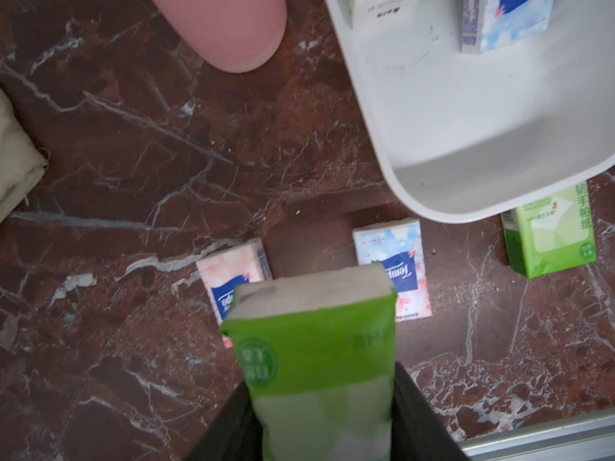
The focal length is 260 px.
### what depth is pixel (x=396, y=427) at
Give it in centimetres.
7.7 centimetres

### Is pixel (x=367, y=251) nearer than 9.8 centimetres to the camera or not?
nope

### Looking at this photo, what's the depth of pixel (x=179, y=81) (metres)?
0.226 metres

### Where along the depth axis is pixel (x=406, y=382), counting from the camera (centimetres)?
7.7 centimetres

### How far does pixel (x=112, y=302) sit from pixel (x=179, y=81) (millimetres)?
200 millimetres

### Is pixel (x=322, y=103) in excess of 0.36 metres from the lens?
nope

